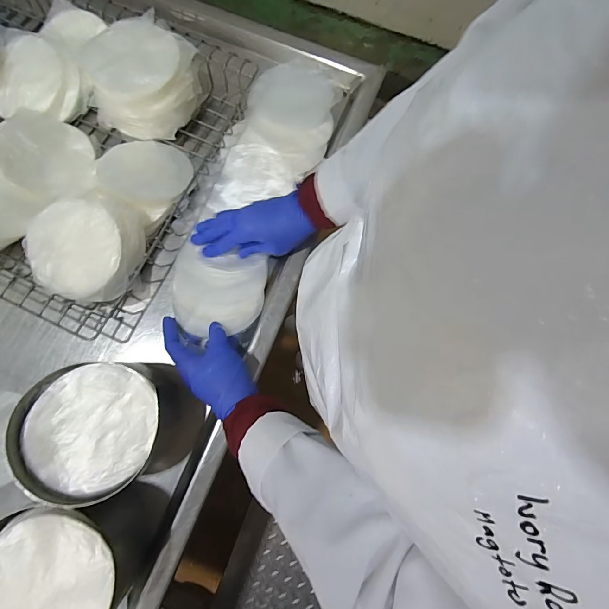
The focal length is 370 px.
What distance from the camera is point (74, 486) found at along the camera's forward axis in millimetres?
368

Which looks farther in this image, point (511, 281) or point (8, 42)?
point (8, 42)

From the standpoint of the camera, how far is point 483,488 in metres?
0.126

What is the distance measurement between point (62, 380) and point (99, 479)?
0.356ft

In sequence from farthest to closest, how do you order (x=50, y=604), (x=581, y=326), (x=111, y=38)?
1. (x=111, y=38)
2. (x=50, y=604)
3. (x=581, y=326)

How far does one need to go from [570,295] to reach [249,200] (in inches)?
18.99

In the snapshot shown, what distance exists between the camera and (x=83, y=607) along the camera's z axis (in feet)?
1.116

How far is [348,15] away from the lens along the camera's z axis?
4.545 feet

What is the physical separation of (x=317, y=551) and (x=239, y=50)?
65.2 centimetres

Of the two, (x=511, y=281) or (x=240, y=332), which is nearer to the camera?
(x=511, y=281)

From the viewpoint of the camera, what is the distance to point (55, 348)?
49.8 cm

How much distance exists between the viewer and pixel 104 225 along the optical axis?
45.5 cm

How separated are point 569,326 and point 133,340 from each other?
503mm

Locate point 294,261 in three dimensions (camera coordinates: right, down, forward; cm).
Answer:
(-1.4, -6.1, 51.8)

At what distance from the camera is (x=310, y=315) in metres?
0.307

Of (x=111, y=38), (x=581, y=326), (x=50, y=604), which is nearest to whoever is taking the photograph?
(x=581, y=326)

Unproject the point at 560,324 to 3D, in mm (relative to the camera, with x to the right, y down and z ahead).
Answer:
(72, 6, 104)

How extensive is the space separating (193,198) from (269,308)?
0.203 m

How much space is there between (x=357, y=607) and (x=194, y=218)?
0.480m

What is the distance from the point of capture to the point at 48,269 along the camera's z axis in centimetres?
46.3

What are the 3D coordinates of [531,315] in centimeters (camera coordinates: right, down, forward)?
(6.8, 0.3, 11.0)

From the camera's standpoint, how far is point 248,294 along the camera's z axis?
19.65 inches

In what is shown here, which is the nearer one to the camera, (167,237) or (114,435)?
(114,435)
